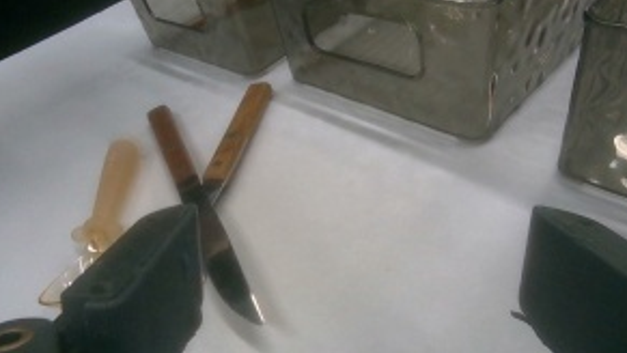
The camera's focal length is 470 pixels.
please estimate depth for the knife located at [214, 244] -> Approximately 217 millimeters.
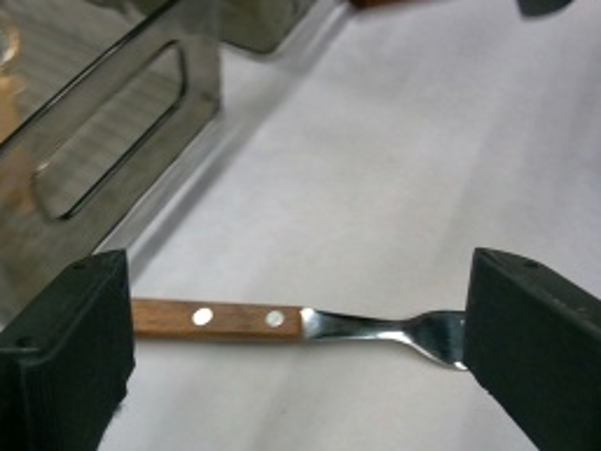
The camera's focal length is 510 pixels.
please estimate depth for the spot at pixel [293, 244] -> Approximately 221 millimeters.
